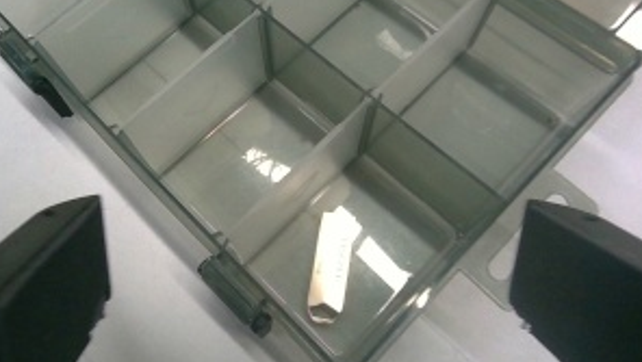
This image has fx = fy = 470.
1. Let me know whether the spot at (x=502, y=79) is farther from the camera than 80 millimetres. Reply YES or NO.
YES.
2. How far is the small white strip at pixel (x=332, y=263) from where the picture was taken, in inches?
Estimated at 6.3 inches.
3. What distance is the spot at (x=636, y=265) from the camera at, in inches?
Its depth is about 2.8 inches.
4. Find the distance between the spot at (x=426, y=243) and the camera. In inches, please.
6.7 inches from the camera.
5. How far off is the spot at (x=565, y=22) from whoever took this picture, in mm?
Roughly 161 millimetres.
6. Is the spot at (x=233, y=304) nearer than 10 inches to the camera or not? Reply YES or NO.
YES.
